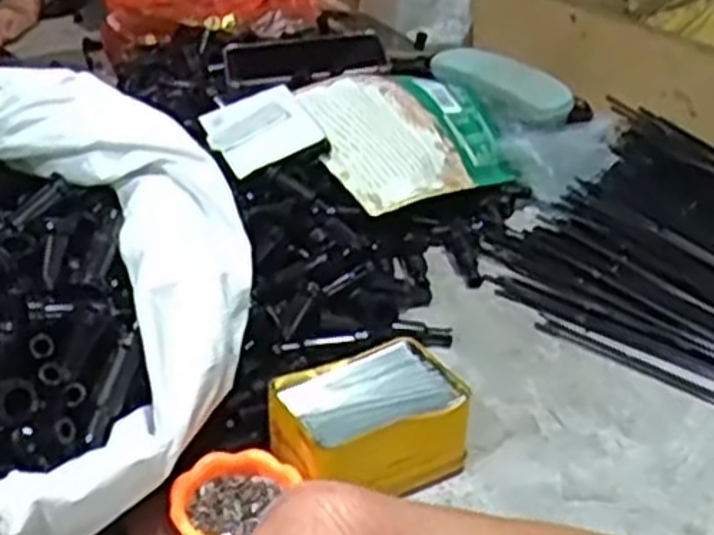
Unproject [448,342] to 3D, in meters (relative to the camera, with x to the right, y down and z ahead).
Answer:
(0.072, 0.059, 0.771)

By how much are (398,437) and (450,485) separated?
65 millimetres

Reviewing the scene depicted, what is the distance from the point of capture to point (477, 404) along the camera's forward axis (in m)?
0.709

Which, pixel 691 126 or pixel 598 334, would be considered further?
pixel 691 126

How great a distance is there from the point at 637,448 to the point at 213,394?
0.289 m

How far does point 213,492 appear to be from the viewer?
1.958 ft

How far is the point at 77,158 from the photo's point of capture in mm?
661

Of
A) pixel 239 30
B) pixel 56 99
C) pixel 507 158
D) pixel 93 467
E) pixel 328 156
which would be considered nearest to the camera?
pixel 93 467

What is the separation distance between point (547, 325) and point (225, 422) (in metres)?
0.295

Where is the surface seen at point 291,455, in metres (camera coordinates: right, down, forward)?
(-0.040, 0.115, 0.603)

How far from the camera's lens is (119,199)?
2.192ft

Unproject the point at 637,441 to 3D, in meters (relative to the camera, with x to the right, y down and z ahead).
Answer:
(0.191, 0.119, 0.672)

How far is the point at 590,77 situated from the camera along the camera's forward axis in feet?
3.782

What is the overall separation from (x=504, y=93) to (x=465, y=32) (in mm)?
249

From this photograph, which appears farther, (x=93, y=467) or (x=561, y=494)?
(x=561, y=494)

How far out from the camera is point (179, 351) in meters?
0.572

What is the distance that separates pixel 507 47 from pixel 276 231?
0.583 m

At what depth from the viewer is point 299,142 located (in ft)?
2.885

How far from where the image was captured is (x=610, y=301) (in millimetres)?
802

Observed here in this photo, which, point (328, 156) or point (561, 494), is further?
point (328, 156)

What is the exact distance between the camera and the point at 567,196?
3.010 feet

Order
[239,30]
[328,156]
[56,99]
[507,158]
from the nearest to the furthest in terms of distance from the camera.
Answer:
[56,99], [328,156], [507,158], [239,30]

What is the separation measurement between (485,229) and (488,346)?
174 millimetres
